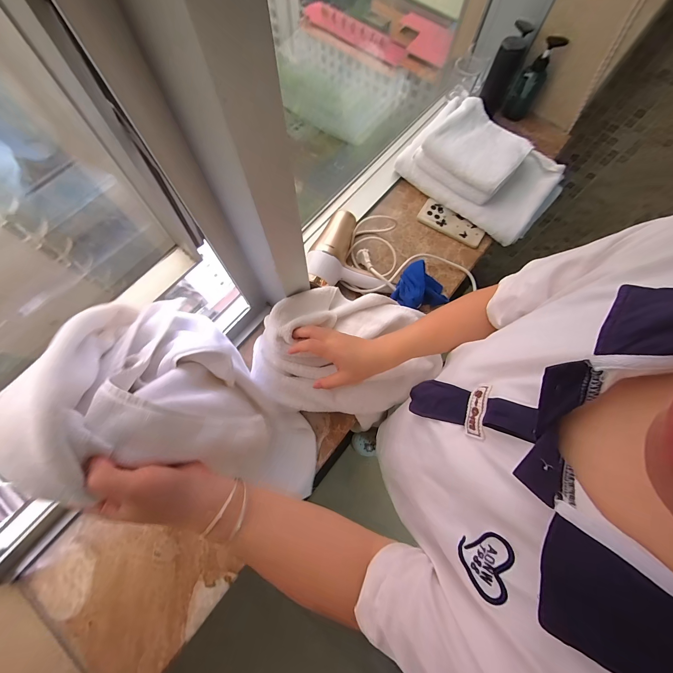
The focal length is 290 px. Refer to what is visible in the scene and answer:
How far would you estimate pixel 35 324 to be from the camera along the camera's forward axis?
565 millimetres

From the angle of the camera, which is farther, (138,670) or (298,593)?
(138,670)

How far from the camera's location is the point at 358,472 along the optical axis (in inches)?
51.47

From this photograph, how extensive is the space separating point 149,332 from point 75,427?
201mm

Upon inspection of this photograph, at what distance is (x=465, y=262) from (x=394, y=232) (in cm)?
18.5

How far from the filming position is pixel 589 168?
1008mm

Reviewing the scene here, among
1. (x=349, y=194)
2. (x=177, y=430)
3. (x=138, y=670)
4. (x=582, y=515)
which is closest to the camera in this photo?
(x=582, y=515)

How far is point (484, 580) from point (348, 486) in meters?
1.148

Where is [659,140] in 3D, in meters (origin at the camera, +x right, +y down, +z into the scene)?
(0.955, -0.578, 0.855)

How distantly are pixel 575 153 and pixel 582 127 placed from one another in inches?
3.67

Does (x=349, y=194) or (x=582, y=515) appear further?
(x=349, y=194)

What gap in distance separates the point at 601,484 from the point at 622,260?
19.1 centimetres

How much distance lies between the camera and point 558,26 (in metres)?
0.691

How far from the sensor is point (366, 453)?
4.361 feet

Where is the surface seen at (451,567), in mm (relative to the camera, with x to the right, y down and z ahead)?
(100, 200, 250)

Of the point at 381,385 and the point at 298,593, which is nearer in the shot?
the point at 298,593

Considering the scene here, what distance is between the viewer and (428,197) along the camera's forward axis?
744 mm

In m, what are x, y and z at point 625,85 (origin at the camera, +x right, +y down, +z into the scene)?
(0.801, -0.695, 0.801)

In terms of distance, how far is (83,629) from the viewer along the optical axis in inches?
18.52

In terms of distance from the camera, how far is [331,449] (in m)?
0.557

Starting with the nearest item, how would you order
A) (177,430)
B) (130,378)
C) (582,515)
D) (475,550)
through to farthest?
(582,515) < (475,550) < (177,430) < (130,378)

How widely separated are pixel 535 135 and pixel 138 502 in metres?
1.217

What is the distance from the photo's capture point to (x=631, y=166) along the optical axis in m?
0.938
